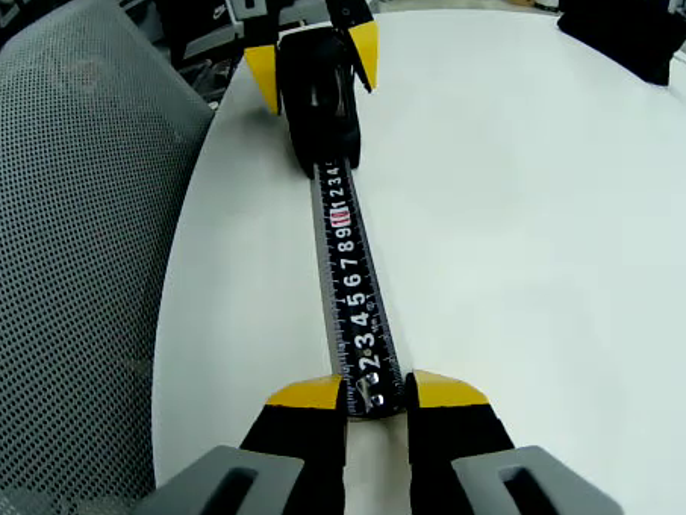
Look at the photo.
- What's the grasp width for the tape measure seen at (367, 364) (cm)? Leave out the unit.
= 2.6
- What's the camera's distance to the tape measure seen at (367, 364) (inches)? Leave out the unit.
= 4.9
